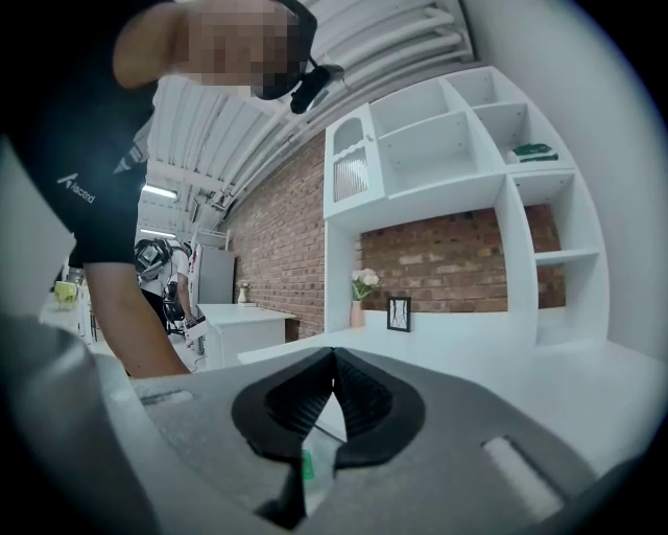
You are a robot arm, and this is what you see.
Distance of the spot at pixel (240, 242) relative to the spot at pixel (414, 294) in millimeters?
Best guess: 2547 millimeters.

What's the distance to the spot at pixel (388, 148) from the camera position in millimeters?
It's about 632 millimeters away.

In this picture, how far from the camera is the spot at pixel (214, 210) in millimeters?
The depth is 2869 millimeters.

Camera-to-spot at pixel (334, 132) range in millimeters?
It's roughly 756 millimeters from the lens.

Is the spot at pixel (358, 123) in excess of 300 millimeters from the lens?
yes

Is the spot at pixel (318, 230) more than 2000 millimeters from where the picture was taken?
no

How far apart are the spot at pixel (388, 148) and the spot at pixel (214, 210) in real space, point to point in millimeters?
Around 3752 millimeters, point to point.

